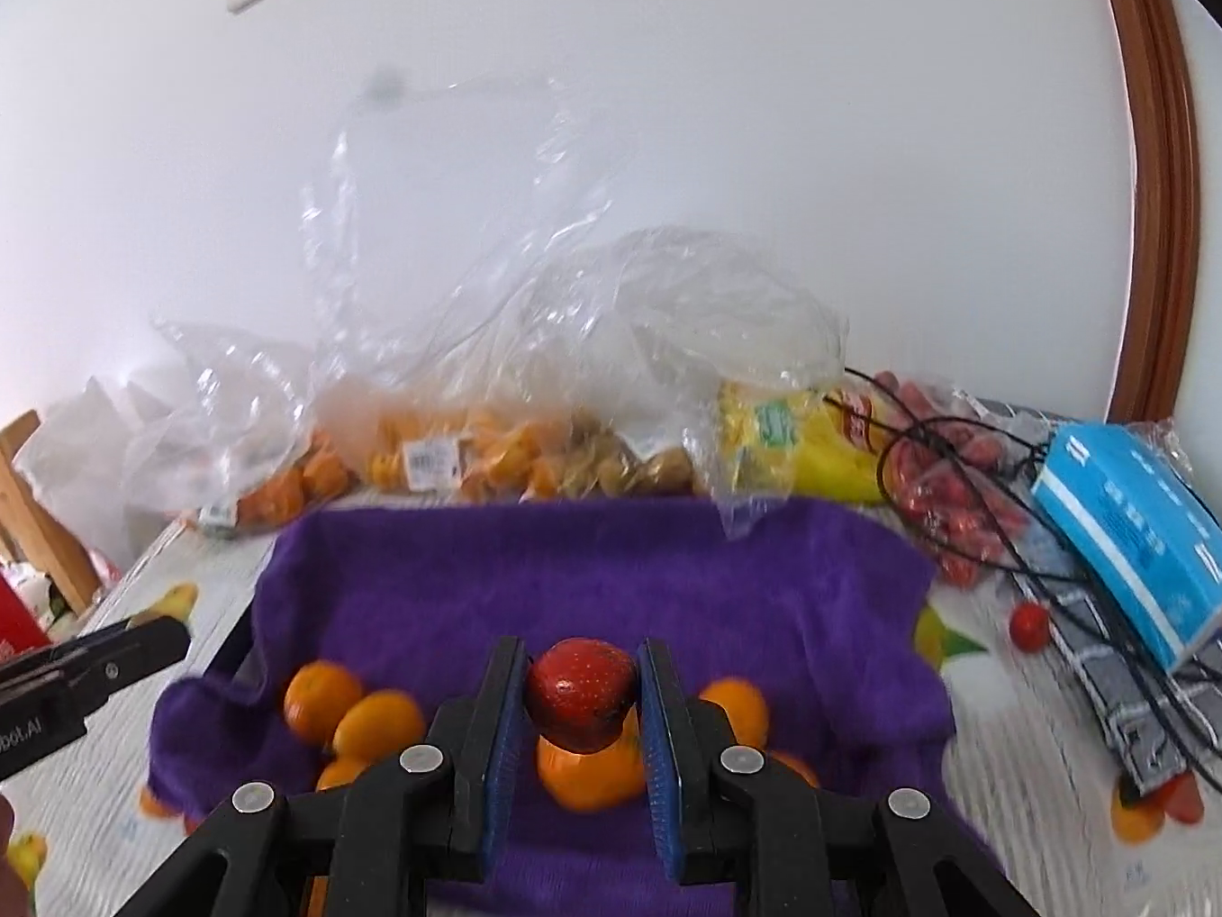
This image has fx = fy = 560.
Towing the small orange at (323,690) and the red fruit at (583,682) away from the lens together, is the small orange at (323,690) the trailing one?
1: yes
2: no
2
Does nudging the red fruit at (583,682) on its right side, as the camera sees it, move it farther or closer, relative to the small orange at (323,690)?
1: closer
2: farther
1
If you cut the picture in two and binned the half with the small orange at (323,690), which half, right or left, did you bin?
1: left
2: right
1
If the red fruit at (583,682) were moved to exactly where the small orange at (323,690) is, would it look smaller in the photo?
1: no
2: yes
2
Would the centre of the photo get closer to the purple towel at (808,605) if the purple towel at (808,605) were nudged slightly leftward?
1: no
2: yes
2
